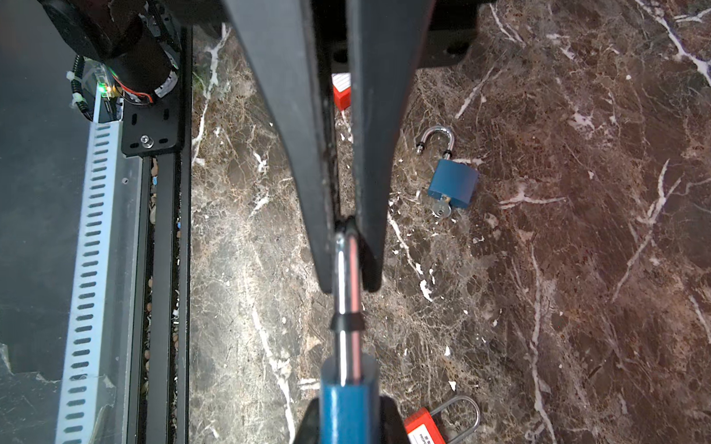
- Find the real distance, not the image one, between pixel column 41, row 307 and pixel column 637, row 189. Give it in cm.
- 65.0 centimetres or so.
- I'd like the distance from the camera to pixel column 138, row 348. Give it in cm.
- That's 28.8 centimetres.
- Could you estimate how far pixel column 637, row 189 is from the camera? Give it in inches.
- It's 12.9 inches away.
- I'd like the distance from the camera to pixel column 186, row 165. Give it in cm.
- Close to 35.5 centimetres.
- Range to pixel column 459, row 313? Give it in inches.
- 11.5 inches from the camera.
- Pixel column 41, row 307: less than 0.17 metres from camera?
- no
